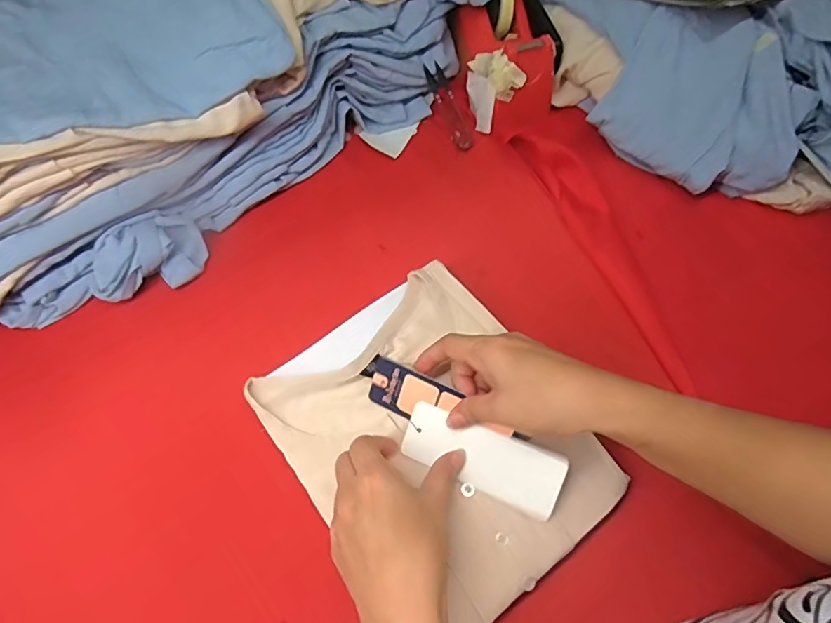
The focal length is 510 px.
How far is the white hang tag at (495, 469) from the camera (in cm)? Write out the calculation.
Endpoints: (405, 432), (560, 491)
Actual size ≈ 12.4 cm
Size in the image = sqrt((560 - 405)^2 + (491 - 432)^2) = 166 px
Depth = focal length * actual size / size in the image = 510 * 12.4 / 166 = 38.1 cm
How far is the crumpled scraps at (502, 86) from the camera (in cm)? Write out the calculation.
Endpoints: (488, 52), (488, 134)
Actual size ≈ 9.1 cm
Size in the image = 134 - 52 = 82 px
Depth = focal length * actual size / size in the image = 510 * 9.1 / 82 = 56.6 cm
